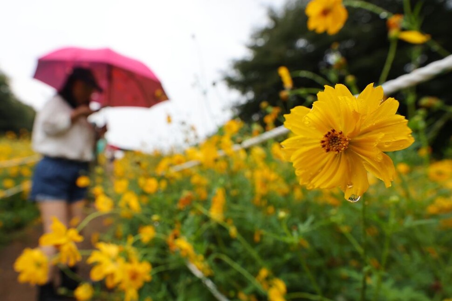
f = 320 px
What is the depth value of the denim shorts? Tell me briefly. Approximately 202.7 cm.
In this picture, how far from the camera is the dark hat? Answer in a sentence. Its depth is about 215.7 cm.
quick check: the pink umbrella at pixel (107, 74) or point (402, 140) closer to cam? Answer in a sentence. The closer one is point (402, 140).
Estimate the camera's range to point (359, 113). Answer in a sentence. It's roughly 60.3 cm from the lens.
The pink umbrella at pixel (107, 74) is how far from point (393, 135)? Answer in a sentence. They're about 213.5 cm apart.
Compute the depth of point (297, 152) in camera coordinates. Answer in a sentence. The camera is 63.3 cm from point (297, 152).
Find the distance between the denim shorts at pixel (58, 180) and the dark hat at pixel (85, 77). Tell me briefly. ~71.4 cm
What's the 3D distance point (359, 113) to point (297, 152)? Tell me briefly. Roughly 13.7 cm.
